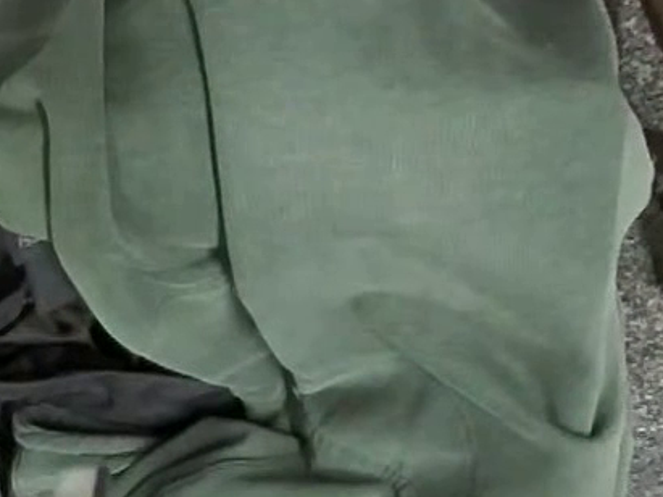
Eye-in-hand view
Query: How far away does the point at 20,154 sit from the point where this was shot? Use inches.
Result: about 17.9 inches
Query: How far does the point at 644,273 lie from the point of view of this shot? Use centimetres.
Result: about 136.1 centimetres
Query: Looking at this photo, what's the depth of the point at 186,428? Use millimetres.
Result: about 745 millimetres
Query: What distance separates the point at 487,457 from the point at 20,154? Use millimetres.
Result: about 292 millimetres
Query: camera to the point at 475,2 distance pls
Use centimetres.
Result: about 51.5 centimetres
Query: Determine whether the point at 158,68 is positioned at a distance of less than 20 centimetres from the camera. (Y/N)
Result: N
